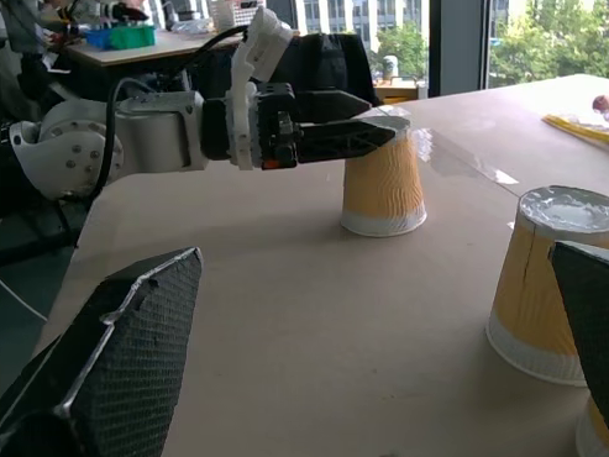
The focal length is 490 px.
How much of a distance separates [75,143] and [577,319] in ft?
1.133

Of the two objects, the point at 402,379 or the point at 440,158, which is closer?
the point at 402,379

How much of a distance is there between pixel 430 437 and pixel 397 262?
0.511 ft

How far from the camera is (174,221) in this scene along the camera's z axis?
47.1 centimetres

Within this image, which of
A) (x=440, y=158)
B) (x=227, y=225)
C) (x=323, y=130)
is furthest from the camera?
(x=440, y=158)

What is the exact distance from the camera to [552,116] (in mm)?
619

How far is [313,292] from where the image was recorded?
0.351 metres

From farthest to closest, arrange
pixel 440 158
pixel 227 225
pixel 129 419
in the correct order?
pixel 440 158, pixel 227 225, pixel 129 419

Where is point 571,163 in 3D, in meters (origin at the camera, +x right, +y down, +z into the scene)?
(0.285, -0.069, 0.505)

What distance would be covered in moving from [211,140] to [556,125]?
466 mm

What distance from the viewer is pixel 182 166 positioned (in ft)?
1.272

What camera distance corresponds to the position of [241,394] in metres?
0.277

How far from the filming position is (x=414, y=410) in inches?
9.96

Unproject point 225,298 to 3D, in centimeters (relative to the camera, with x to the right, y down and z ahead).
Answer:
(-5.6, 4.9, 35.4)

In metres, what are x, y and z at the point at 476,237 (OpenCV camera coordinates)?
(0.139, 0.008, 0.390)

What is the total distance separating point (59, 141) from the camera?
1.149ft

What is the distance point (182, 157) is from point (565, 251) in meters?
0.330

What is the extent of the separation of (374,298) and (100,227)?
0.287 m

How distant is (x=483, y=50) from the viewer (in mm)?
1354

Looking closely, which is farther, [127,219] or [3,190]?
[127,219]

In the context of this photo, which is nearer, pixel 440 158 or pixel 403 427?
pixel 403 427

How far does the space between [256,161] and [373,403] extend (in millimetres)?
194

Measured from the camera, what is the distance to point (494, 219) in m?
0.414
